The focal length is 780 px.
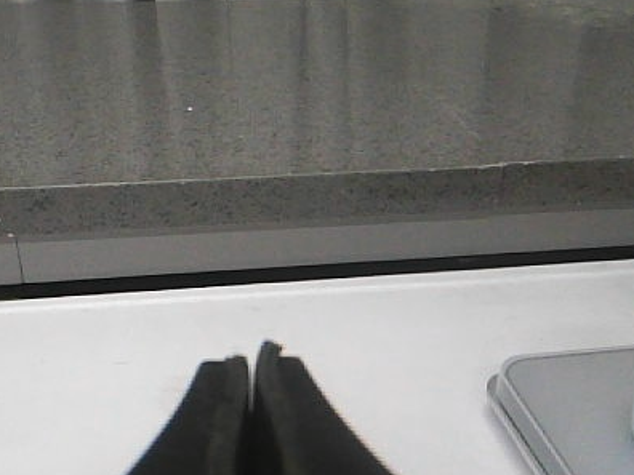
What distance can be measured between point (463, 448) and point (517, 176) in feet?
0.771

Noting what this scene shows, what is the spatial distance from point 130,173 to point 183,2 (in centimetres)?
61.3

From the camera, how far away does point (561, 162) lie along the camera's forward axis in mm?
627

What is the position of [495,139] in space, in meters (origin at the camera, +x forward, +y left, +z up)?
(0.660, -0.146, 0.080)

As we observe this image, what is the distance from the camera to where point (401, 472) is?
1.511 ft

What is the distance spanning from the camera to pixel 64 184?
55.7cm

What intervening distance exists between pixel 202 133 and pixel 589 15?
65.4cm

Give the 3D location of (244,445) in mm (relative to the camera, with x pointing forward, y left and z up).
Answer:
(104, 10, -28)

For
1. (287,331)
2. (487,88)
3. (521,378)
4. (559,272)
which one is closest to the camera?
(521,378)

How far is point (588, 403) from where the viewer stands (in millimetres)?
467

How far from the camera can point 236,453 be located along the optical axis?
93 mm

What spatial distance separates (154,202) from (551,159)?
1.009 feet

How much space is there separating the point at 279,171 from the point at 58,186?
16.3cm

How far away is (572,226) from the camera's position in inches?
26.52

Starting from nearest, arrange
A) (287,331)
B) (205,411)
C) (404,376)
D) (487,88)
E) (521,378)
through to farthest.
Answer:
1. (205,411)
2. (521,378)
3. (404,376)
4. (287,331)
5. (487,88)

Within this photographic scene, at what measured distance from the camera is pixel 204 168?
0.588 meters

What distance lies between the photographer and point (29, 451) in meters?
0.456

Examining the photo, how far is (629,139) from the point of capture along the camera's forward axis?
0.670 m

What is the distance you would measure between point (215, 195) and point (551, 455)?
11.33 inches

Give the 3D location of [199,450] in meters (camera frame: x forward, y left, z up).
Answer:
(0.090, 0.014, -0.024)

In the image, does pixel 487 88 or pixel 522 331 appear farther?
pixel 487 88

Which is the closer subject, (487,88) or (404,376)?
(404,376)

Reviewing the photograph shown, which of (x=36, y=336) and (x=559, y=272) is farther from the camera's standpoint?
(x=559, y=272)
